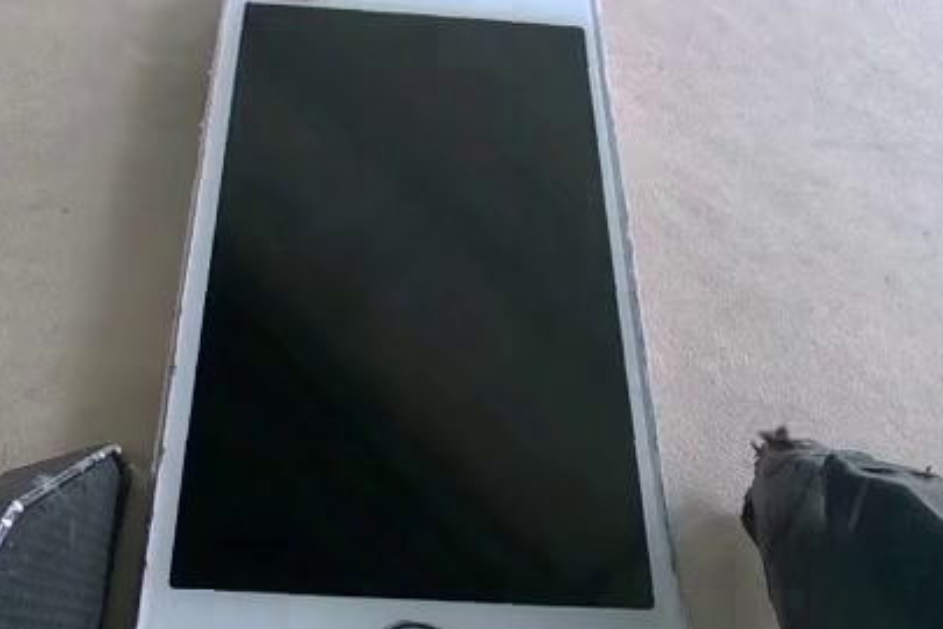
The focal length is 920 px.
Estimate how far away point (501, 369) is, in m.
0.105
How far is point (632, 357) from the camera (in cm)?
10.7
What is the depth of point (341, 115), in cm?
12.3
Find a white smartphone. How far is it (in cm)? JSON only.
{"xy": [413, 564], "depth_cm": 9.3}
